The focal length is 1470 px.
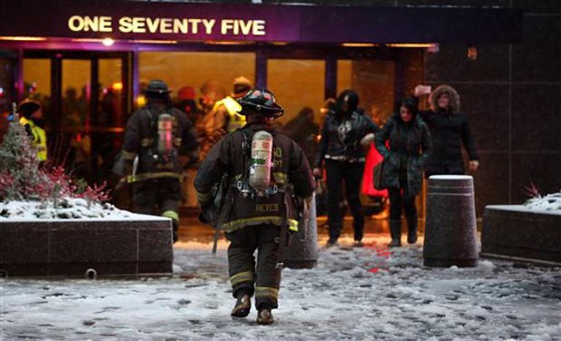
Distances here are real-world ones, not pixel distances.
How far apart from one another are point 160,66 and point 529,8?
218 inches

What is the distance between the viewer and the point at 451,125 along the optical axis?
18.4 m

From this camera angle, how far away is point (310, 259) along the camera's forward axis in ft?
50.9

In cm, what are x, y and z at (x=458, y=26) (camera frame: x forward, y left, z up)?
(2009, -243, 196)

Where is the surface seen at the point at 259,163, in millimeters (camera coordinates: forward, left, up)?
(11336, 164, 52)

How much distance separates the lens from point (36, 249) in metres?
14.2

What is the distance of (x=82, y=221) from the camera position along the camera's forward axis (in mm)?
14297

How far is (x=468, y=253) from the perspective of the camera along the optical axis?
1582 centimetres

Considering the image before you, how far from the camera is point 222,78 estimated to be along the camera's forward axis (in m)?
21.0

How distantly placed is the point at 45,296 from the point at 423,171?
6907mm

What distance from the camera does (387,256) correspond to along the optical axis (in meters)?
17.0

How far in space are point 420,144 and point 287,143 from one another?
6.65 m

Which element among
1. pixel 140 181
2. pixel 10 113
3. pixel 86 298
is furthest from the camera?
pixel 10 113

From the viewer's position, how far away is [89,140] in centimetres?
2092

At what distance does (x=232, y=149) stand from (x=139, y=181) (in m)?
4.91

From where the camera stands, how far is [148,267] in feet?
47.6

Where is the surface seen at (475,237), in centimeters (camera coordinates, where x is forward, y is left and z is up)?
(1587, -210, -72)

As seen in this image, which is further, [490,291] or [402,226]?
[402,226]

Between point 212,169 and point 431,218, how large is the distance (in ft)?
16.1

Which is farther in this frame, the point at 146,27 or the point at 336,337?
the point at 146,27

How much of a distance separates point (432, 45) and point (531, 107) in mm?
1913

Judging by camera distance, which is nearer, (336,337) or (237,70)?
(336,337)

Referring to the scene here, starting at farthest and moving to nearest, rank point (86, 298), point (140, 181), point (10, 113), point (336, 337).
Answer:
point (10, 113) > point (140, 181) > point (86, 298) > point (336, 337)
